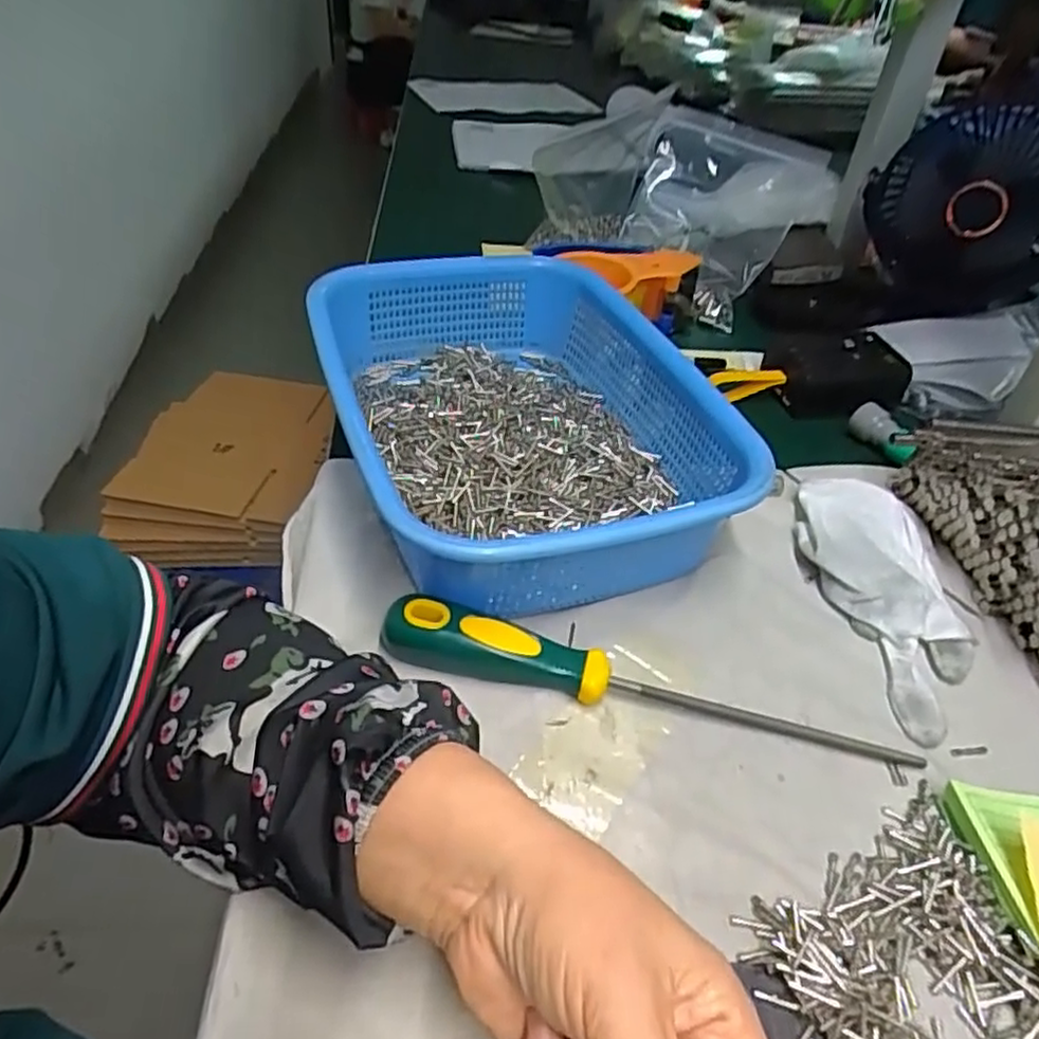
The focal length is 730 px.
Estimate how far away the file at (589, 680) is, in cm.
33.8
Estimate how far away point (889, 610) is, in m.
0.394
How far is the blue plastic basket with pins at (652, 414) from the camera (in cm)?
45.1
